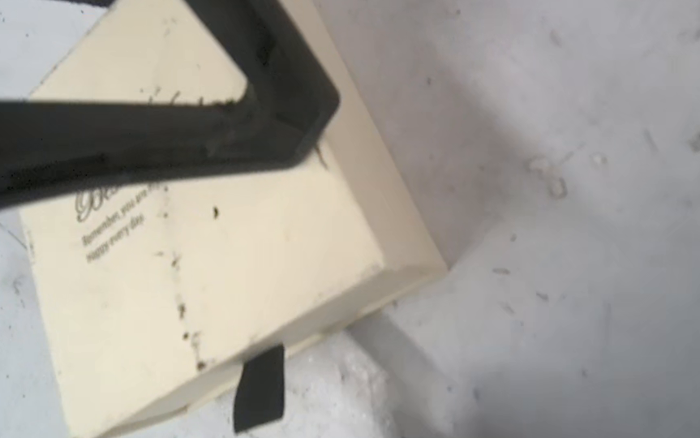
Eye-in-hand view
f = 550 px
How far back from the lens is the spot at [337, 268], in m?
0.088 meters
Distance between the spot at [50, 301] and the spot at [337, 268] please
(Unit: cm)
7.0 centimeters
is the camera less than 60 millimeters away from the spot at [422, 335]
no
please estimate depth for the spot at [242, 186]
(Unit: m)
0.096 meters
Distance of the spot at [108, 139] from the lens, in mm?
68 millimeters
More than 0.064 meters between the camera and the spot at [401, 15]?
yes
